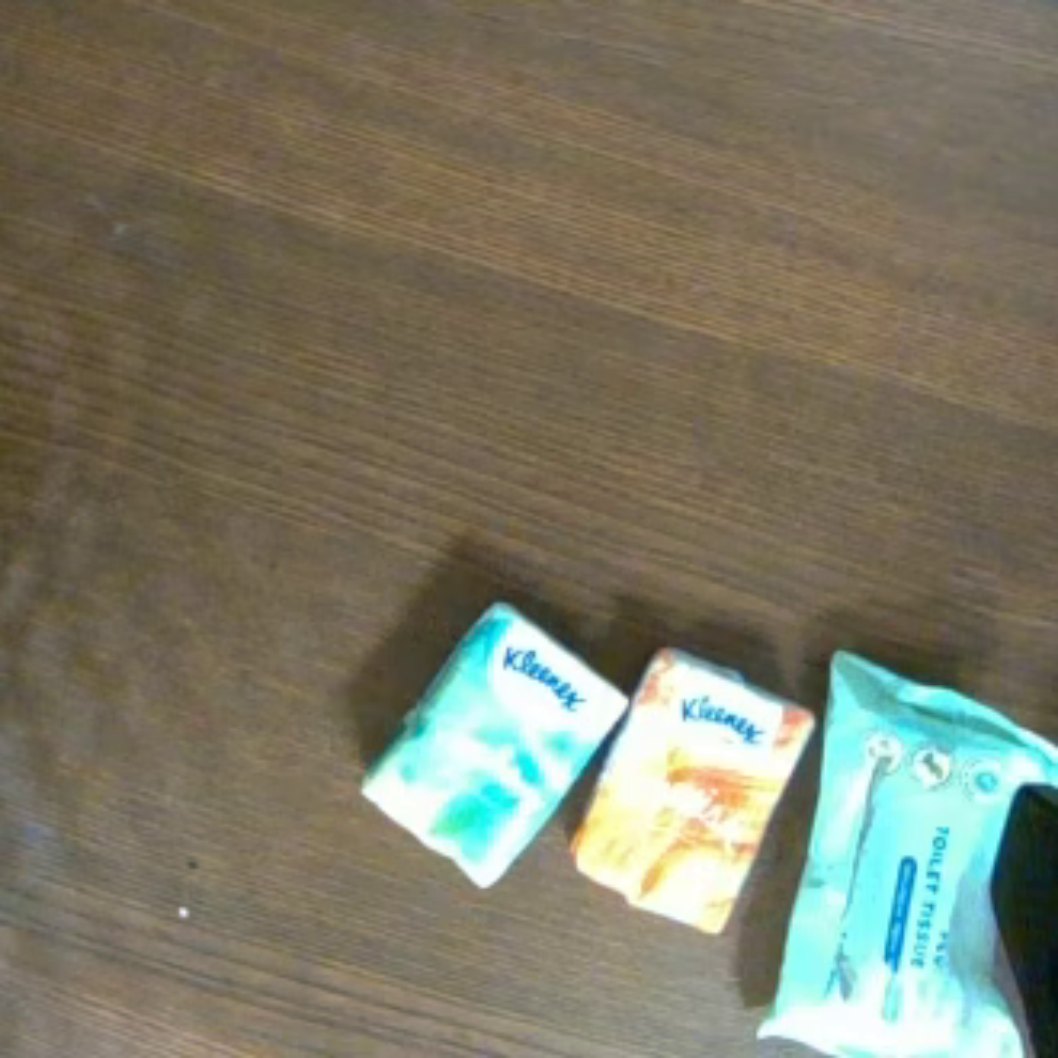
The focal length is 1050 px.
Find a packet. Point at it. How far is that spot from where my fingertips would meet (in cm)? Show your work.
Where the fingertips would meet: pixel (482, 851), depth ~ 9.5 cm
Packet: pixel (713, 742), depth ~ 32.8 cm
Forward = object depth - fingertip depth = 32.8 - 9.5 = 23.3 cm
Right of the fingertips ~ 7.0 cm
Down from the fingertips ~ 4.8 cm
Distance = sqrt(forward**2 + right**2 + down**2) = sqrt(23.3**2 + 7.0**2 + 4.8**2) = 24.8 cm
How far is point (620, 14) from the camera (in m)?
0.373
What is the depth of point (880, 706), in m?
0.326
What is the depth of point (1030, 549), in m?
0.351
